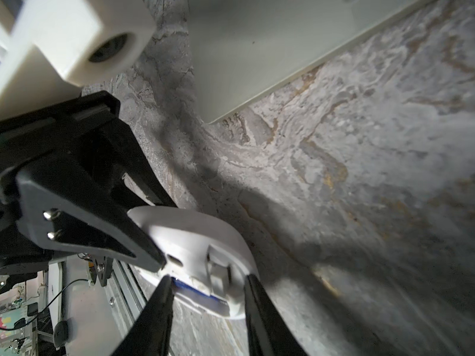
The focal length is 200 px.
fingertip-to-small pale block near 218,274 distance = 0.007 meters
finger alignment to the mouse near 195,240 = left by 0.008 meters, up by 0.015 meters
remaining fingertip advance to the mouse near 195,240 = 0.014 meters
